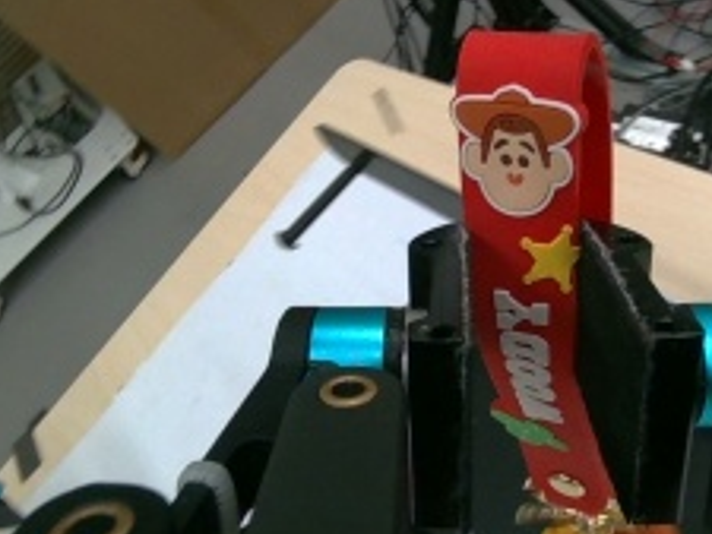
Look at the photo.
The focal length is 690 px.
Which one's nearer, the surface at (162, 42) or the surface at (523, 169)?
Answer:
Going with the surface at (523, 169).
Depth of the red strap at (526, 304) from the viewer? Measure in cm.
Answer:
The camera is 12.0 cm from the red strap at (526, 304).
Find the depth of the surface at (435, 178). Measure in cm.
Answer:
49.1 cm, roughly.
